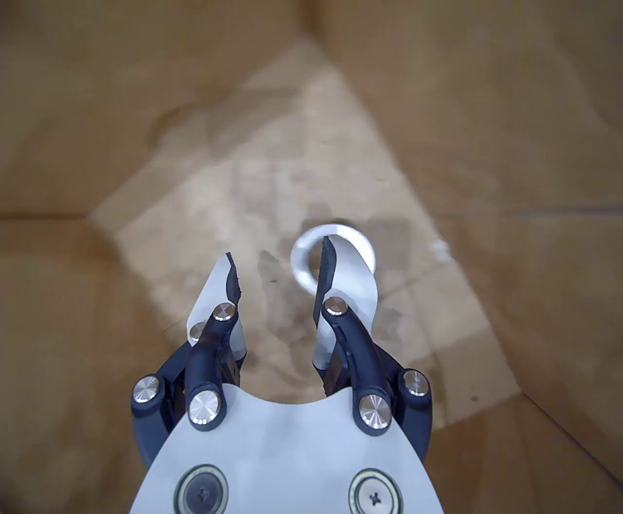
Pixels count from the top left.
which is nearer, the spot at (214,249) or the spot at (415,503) The spot at (415,503)
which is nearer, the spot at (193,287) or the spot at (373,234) The spot at (373,234)
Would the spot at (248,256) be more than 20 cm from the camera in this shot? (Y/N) Y
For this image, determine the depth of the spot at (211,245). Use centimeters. 42.9 cm
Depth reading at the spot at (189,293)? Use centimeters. 44.4 cm
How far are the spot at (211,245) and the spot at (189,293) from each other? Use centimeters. 10.3 cm
